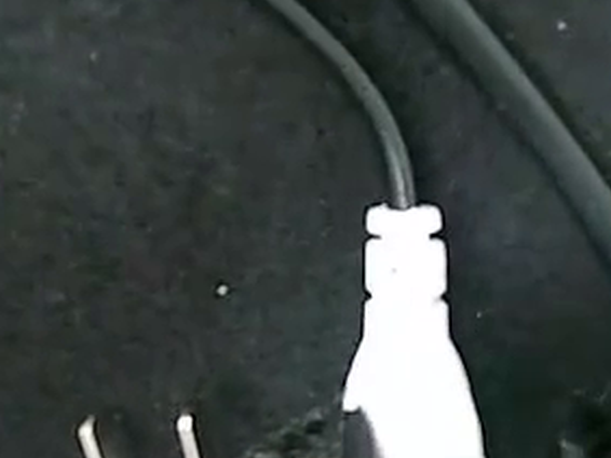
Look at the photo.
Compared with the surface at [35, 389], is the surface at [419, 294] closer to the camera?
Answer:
yes
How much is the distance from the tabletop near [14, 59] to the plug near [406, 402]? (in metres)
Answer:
0.059 metres
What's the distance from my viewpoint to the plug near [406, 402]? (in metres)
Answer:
0.112 metres
